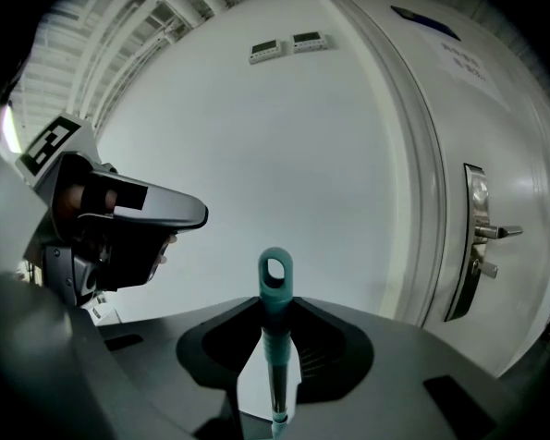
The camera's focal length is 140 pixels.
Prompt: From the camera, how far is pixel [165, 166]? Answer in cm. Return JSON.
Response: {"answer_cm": 35.5}

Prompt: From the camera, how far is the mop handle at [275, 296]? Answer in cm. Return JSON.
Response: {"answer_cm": 9.5}

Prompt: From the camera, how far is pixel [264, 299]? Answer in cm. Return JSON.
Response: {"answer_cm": 9.6}

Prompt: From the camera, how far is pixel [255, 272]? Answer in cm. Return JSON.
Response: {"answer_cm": 27.3}

